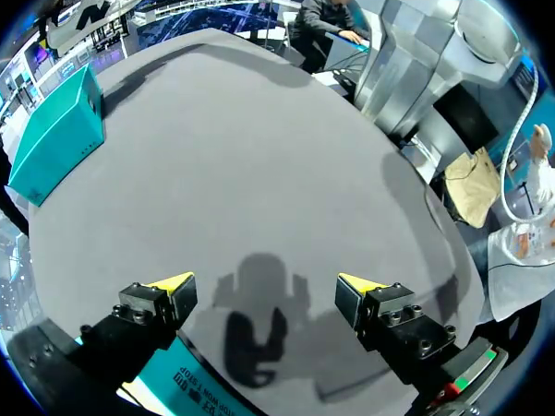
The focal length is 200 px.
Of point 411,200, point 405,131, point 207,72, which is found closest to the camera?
point 411,200

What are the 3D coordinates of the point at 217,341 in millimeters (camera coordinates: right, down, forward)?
(-85, 191, 221)

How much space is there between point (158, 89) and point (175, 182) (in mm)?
347

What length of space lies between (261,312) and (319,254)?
0.125m

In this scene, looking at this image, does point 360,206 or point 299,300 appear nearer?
point 299,300

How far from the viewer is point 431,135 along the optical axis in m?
0.827

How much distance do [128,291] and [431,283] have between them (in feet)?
1.569

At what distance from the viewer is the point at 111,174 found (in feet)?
0.947

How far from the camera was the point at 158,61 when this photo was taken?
471mm

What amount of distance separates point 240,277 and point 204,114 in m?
0.341

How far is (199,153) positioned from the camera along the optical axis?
1.096ft

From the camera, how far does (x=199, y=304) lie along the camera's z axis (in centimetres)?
23.9

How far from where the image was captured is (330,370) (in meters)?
0.221

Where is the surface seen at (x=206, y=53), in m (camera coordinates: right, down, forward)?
(-0.252, -0.550, 0.501)

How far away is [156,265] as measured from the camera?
0.249 metres

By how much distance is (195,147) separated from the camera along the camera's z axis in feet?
1.110

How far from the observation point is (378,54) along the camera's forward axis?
51.7 centimetres

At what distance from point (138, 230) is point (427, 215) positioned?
0.589 metres

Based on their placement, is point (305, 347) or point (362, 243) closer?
point (305, 347)

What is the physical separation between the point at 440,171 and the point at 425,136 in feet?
0.759

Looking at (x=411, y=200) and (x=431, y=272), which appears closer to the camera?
(x=431, y=272)

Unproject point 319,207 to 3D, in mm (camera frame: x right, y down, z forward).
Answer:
(72, -2, 327)

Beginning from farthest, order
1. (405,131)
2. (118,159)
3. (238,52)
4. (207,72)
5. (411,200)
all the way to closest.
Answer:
(405,131)
(238,52)
(207,72)
(411,200)
(118,159)
